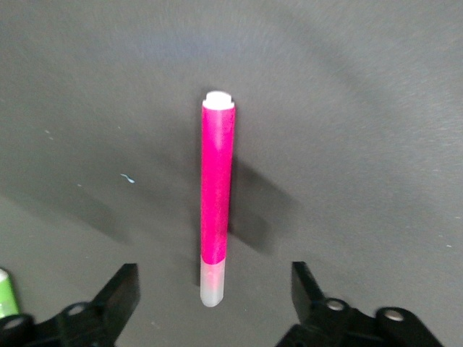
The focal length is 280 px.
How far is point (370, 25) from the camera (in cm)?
12.1
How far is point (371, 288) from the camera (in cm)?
17.8
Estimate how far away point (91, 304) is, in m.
0.113
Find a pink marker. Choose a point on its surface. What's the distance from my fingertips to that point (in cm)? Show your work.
Where the fingertips would meet: at (216, 282), depth ≈ 16.4 cm
Pink marker: at (218, 105), depth ≈ 13.6 cm
Ahead = object depth − fingertip depth = 13.6 − 16.4 = -2.8 cm
Right of the fingertips ≈ 0.3 cm
Down from the fingertips ≈ -9.7 cm
Straight-line distance = √(ahead² + right² + down²) = √((-2.8)² + 0.3² + (-9.7)²) = 10.1 cm
